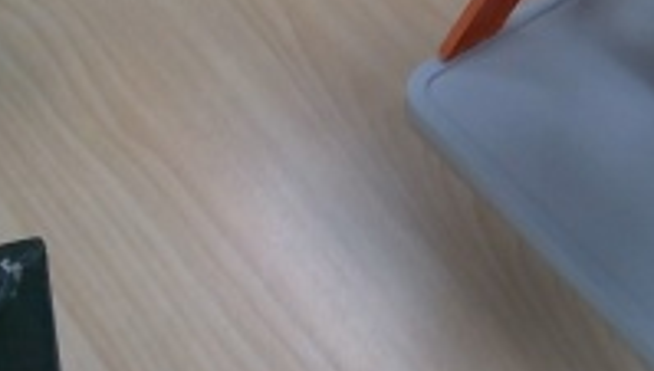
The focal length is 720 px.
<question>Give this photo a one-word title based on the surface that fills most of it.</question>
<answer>Wood</answer>
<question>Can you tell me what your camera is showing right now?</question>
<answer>It shows a blurry view of a light wood-grain surface with a grey, round-cornered object and an orange piece at the upper right, and a dark object at the lower left.</answer>
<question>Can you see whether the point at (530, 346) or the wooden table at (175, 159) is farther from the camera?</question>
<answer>the wooden table at (175, 159)</answer>
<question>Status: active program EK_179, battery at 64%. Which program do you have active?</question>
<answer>The active program is EK_179.</answer>
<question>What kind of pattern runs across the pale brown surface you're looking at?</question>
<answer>Wavy wood grain</answer>
